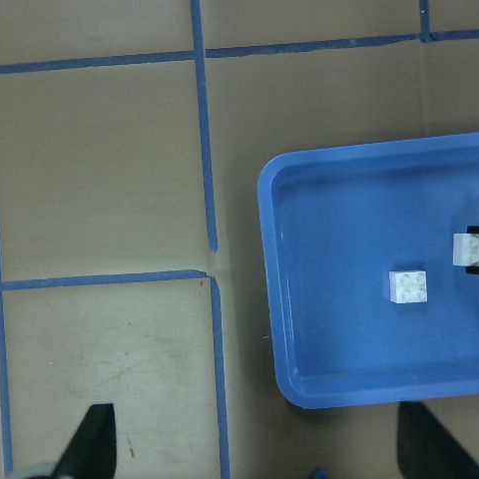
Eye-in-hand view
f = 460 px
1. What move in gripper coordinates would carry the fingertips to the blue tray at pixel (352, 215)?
right 126 millimetres, up 47 millimetres, forward 354 millimetres
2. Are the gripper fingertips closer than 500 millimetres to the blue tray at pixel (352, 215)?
yes
